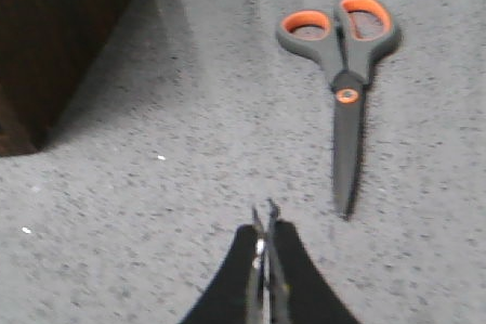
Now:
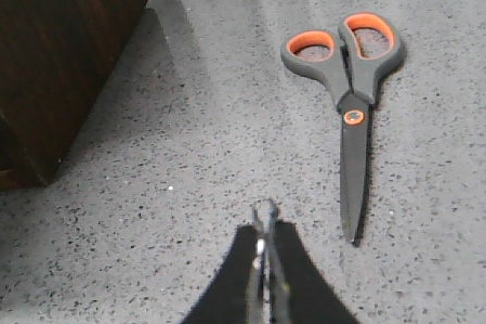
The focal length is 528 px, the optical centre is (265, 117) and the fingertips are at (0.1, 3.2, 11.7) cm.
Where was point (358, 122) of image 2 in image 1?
[352, 101]
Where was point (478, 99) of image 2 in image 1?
[471, 84]
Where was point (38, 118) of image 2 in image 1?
[28, 82]
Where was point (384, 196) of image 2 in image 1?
[375, 174]
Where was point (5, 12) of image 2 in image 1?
out of view
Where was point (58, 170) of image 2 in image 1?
[48, 136]
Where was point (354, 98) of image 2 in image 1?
[348, 77]
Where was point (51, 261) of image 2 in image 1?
[39, 224]
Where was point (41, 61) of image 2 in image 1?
[34, 24]
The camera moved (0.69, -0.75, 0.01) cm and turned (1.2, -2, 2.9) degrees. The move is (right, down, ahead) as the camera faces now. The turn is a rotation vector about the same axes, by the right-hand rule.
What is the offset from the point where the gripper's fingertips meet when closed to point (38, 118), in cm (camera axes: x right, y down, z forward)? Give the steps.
Same point in image 1: (28, 82)
Lens distortion: small
Corrected for the turn = (28, 82) rotated by (-1.2, 2, -2.9) degrees = (49, 105)
Parallax in y = 105 − 118 = -13 px
Pixels from centre = 105 − 117 = -12 px
Depth = (focal length × move down − pixels from centre × move ahead) ÷ parallax = (528 × (-0.75) − (-12) × 0.01) ÷ (-13) = (-396 − (-0.12)) ÷ (-13) = -395.88 ÷ (-13) = 30.5 cm
Right of the camera = (x − centre x) × depth ÷ focal length = (38 − 265) × 30.5 ÷ 528 = -13.1 cm
Down from the camera = (y − centre y) × depth ÷ focal length = (118 − 117) × 30.5 ÷ 528 = 0.1 cm
From the fingertips = (right, down, depth) − fingertips = (-13.1, 0.1, 30.5) − (0.1, 3.2, 11.7) = (-13.2, -3.1, 18.8) cm
Between the fingers? no
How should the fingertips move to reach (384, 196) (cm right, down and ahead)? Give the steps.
Same point in image 1: (375, 174)
Lens distortion: small
Corrected for the turn = (375, 174) rotated by (-1.2, 2, -2.9) degrees = (398, 180)
Parallax in y = 180 − 196 = -16 px
Pixels from centre = 180 − 117 = 63 px
Depth = (focal length × move down − pixels from centre × move ahead) ÷ parallax = (528 × (-0.75) − 63 × 0.01) ÷ (-16) = (-396 − 0.63) ÷ (-16) = -396.63 ÷ (-16) = 24.8 cm
Right of the camera = (x − centre x) × depth ÷ focal length = (384 − 265) × 24.8 ÷ 528 = 5.6 cm
Down from the camera = (y − centre y) × depth ÷ focal length = (196 − 117) × 24.8 ÷ 528 = 3.7 cm
From the fingertips = (right, down, depth) − fingertips = (5.6, 3.7, 24.8) − (0.1, 3.2, 11.7) = (5.5, 0.5, 13.1) cm
Between the fingers? no
